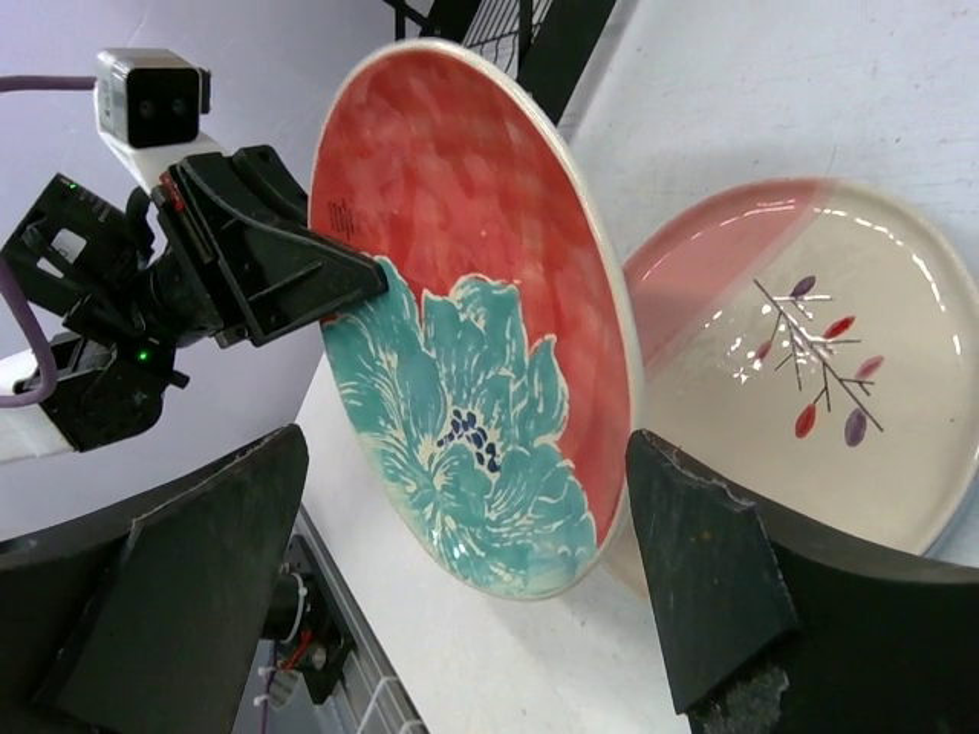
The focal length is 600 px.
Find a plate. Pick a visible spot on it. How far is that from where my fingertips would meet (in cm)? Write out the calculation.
Where the fingertips would meet: pixel (464, 442), depth ≈ 14.9 cm
Plate: pixel (487, 375), depth ≈ 23.9 cm
Forward = object depth − fingertip depth = 23.9 − 14.9 = 9.0 cm
Right of the fingertips ≈ 0.5 cm
Down from the fingertips ≈ -1.7 cm
Total distance = √(forward² + right² + down²) = √(9.0² + 0.5² + (-1.7)²) = 9.2 cm
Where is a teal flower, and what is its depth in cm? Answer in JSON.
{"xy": [456, 405], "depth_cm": 26.1}
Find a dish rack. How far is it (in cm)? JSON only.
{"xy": [542, 42], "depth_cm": 43.6}
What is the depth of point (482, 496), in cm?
25.5
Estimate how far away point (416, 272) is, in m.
0.266
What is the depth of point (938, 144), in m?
0.258
